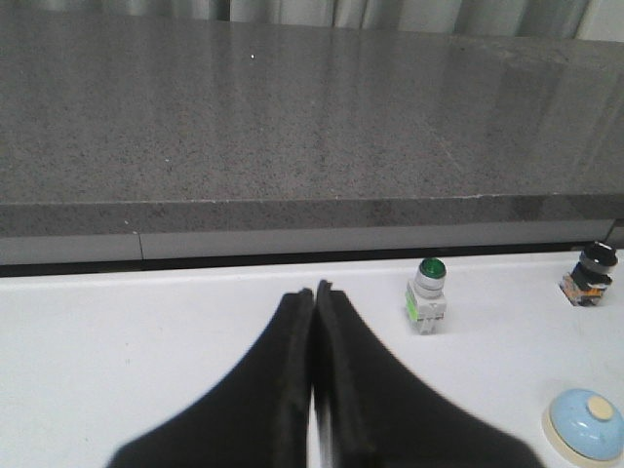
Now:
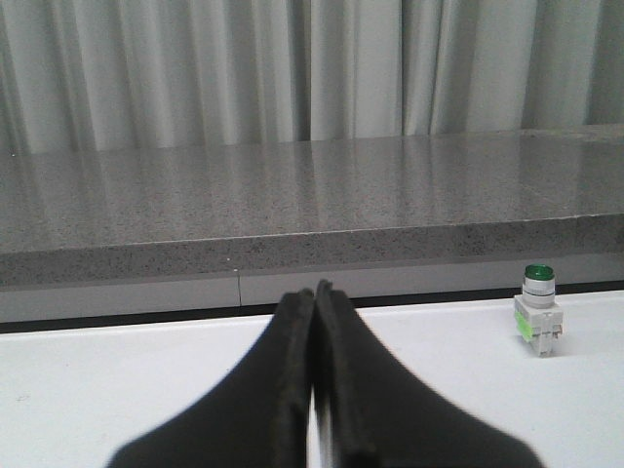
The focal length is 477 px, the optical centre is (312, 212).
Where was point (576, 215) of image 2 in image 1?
[479, 195]
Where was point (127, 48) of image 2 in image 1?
out of view
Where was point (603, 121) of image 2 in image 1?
[533, 32]
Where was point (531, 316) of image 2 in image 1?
[419, 305]
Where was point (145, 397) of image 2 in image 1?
[40, 378]
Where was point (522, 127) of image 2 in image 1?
[455, 27]
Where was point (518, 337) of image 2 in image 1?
[405, 310]
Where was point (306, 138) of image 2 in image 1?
[225, 17]
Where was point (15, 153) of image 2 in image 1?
out of view
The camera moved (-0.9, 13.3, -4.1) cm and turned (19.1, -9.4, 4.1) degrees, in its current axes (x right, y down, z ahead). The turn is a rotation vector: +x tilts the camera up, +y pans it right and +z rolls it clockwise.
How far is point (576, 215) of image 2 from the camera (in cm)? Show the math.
Same point in image 1: (479, 195)
Lens distortion: small
Corrected for the turn = (479, 195) rotated by (-19.1, 9.4, -4.1) degrees = (588, 347)
Disparity in y = 347 - 215 = 132 px
Pixels from centre = 347 - 212 = 135 px
Depth = (focal length · move down - pixels from centre · move ahead) / disparity = (477 · 13.3 - 135 · (-4.1)) / 132 = (6344.1 - (-553.5)) / 132 = 6897.6 / 132 = 52.3 cm
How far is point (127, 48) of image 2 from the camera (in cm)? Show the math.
Same point in image 1: out of view, so can't triangulate
Depth ≈ 106.8 cm
